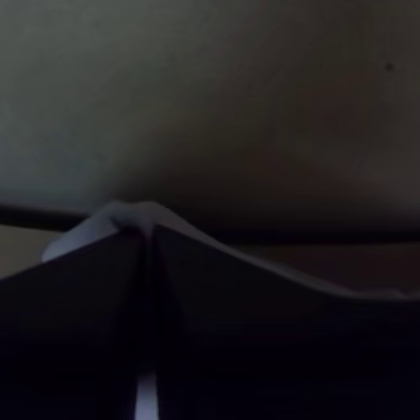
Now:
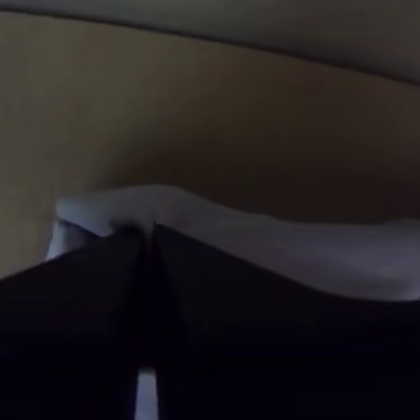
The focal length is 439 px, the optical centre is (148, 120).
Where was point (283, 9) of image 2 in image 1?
[295, 190]
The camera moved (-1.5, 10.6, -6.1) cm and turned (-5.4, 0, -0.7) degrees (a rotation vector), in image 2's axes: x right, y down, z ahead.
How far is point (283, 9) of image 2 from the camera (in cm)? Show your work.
Same point in image 1: (295, 190)
Lens distortion: too large to triangulate
Estimated depth ≈ 31.9 cm
